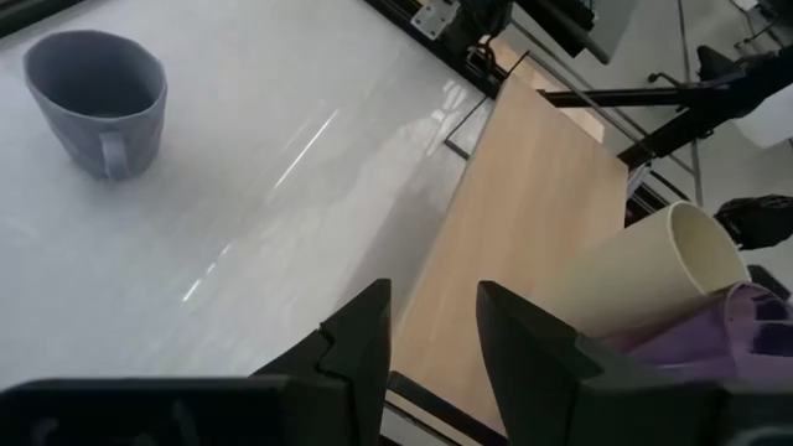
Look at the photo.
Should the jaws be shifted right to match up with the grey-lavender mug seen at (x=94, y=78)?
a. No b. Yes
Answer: a.
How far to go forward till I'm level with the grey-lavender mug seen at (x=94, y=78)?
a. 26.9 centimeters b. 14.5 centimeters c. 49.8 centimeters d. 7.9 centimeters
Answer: a.
